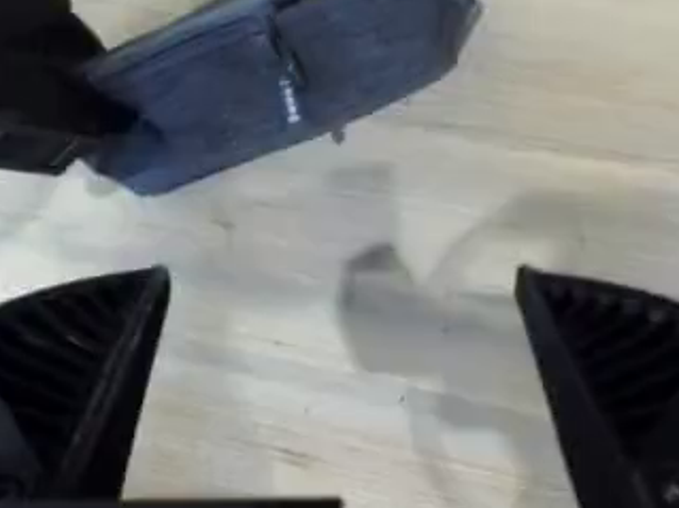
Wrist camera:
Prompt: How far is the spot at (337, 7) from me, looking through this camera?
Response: Close to 35.5 cm.

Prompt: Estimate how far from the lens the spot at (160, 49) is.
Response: Depth: 36.3 cm.

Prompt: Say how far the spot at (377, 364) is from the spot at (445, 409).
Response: Looks like 4.5 cm.

